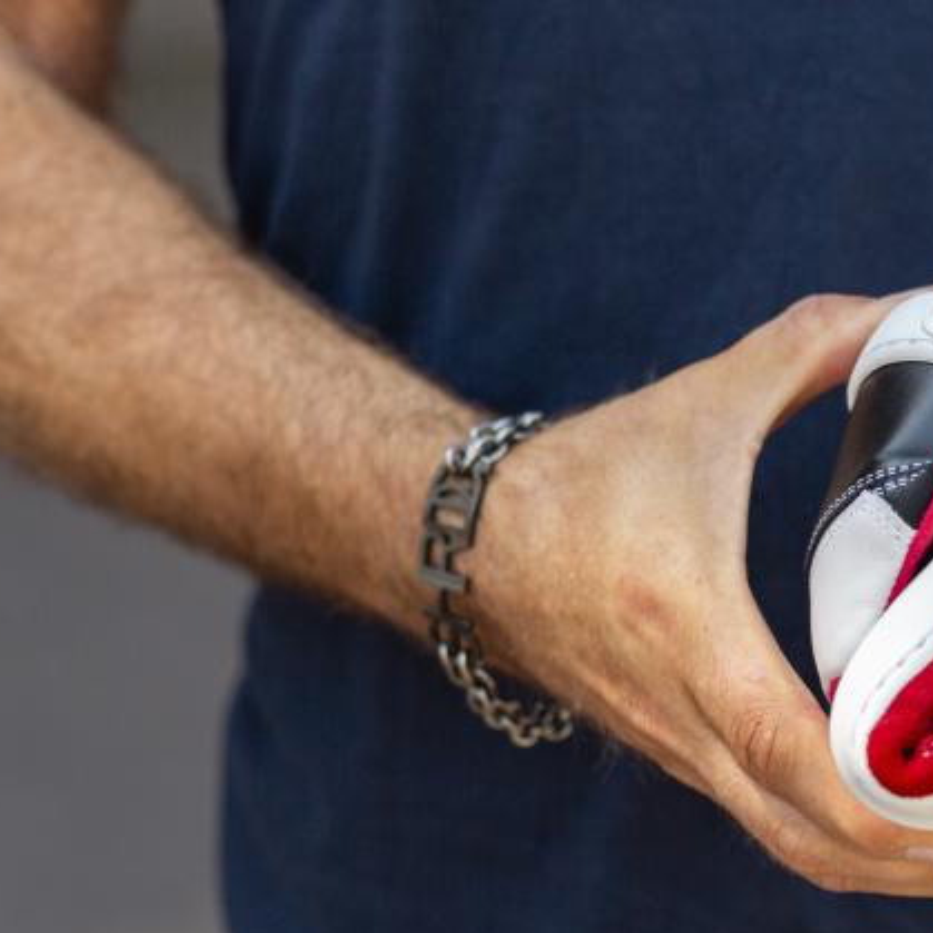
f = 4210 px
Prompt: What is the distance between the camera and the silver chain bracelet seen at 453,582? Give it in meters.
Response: 0.983 meters

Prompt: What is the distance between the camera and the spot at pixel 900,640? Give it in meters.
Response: 0.882 meters

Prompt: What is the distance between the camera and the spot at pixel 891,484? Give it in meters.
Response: 0.897 meters

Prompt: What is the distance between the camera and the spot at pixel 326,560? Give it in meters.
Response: 1.022 meters

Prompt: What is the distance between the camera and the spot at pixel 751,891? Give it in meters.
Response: 1.086 meters

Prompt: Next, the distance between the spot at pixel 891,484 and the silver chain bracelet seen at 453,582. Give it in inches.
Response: 5.4 inches

